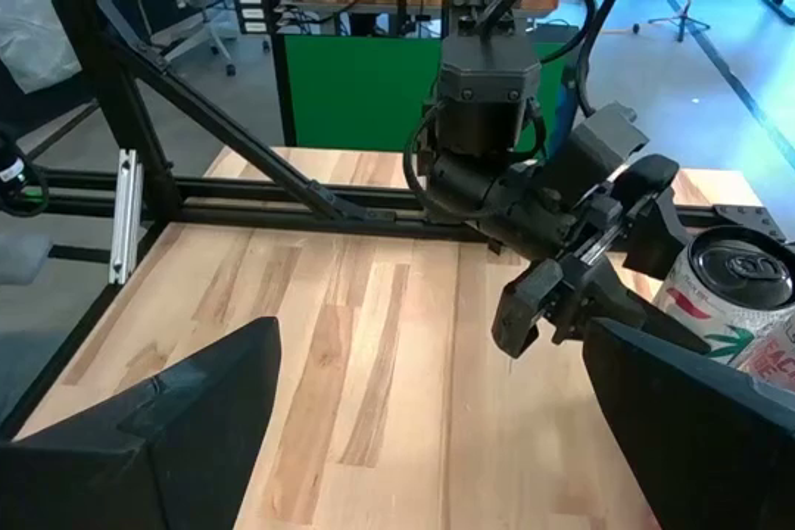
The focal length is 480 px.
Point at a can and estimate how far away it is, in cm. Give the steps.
Location: (733, 287)
Edge pixels: (690, 329), (776, 241)
Span in the image = √((776 − 690)² + (329 − 241)²) = 123 px
True span ≈ 6.4 cm
Distance = focal length × true span ÷ span in the image = 480 × 6.4 ÷ 123 = 25.0 cm
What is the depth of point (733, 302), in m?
0.23
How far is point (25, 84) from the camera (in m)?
2.29
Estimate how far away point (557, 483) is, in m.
0.38
